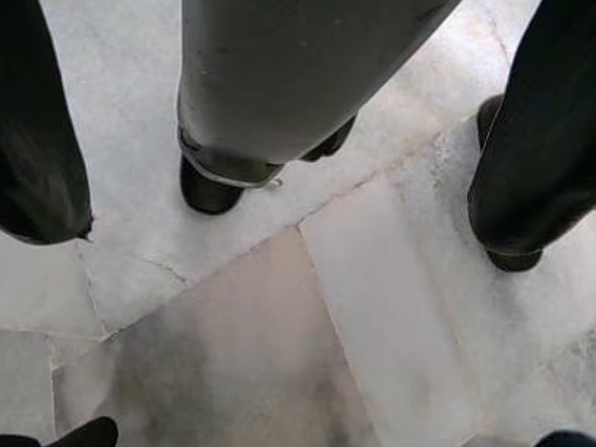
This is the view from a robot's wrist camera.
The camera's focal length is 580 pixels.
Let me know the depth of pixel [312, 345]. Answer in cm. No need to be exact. 63 cm
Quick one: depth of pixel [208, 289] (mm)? 614 mm
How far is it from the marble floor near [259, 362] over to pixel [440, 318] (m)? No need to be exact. 0.21 m
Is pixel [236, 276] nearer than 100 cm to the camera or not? yes
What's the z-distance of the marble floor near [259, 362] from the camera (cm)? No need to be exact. 61 cm
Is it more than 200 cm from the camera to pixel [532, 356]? no
